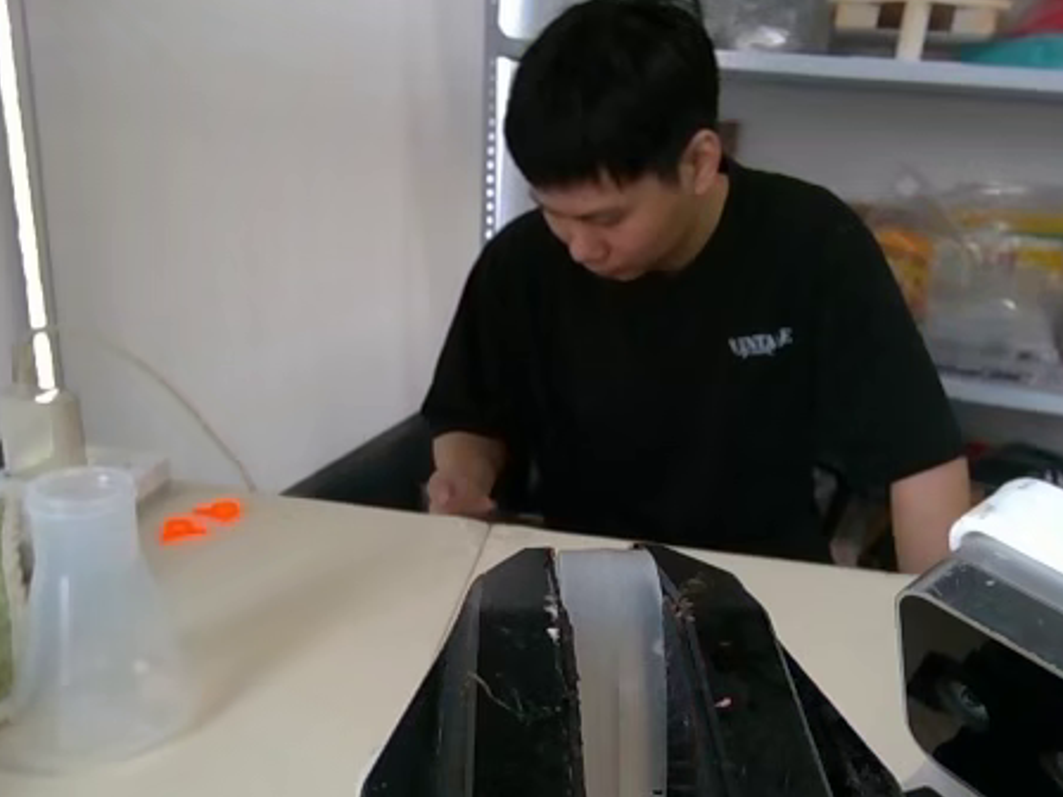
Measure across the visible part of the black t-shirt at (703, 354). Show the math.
True size ≈ 50.8 cm
Edge pixels: (454, 320), (941, 387)
Size in pixels = sqrt((941 - 454)^2 + (387 - 320)^2) = 492 px
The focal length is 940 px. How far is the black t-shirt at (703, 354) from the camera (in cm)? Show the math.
Depth = focal length * true size / size in pixels = 940 * 50.8 / 492 = 97.1 cm
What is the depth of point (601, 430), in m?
1.003
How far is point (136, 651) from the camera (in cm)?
45.9
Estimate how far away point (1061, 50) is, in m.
1.306
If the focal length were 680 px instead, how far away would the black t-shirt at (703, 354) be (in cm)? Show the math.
Depth = focal length * true size / size in pixels = 680 * 50.8 / 492 = 70.2 cm
